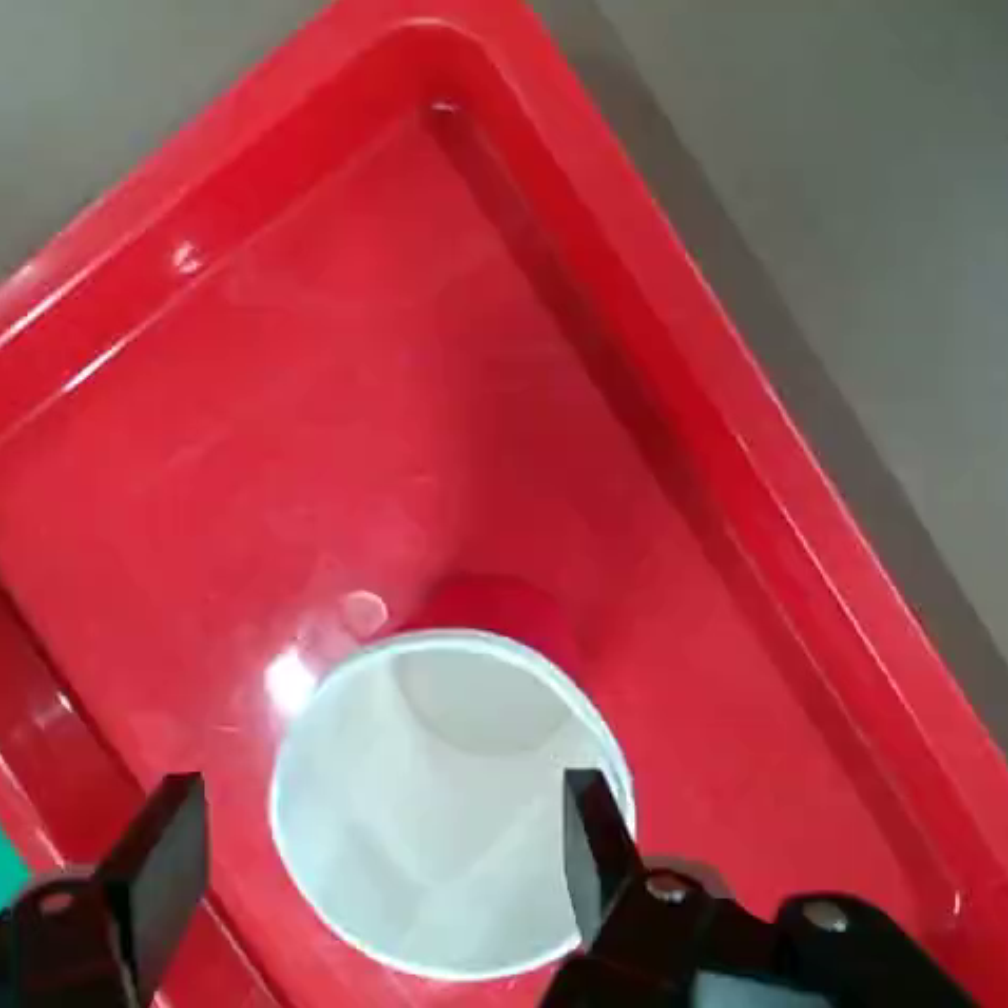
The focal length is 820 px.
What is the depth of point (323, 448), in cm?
25.1
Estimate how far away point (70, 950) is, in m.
0.089
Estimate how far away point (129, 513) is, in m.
0.266
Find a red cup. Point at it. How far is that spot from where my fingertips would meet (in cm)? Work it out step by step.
Where the fingertips would meet: pixel (390, 791), depth ≈ 15.6 cm
Red cup: pixel (452, 798), depth ≈ 22.1 cm
Ahead = object depth - fingertip depth = 22.1 - 15.6 = 6.5 cm
Right of the fingertips ≈ 1.3 cm
Down from the fingertips ≈ 2.5 cm
Straight-line distance = √(ahead² + right² + down²) = √(6.5² + 1.3² + 2.5²) = 7.1 cm
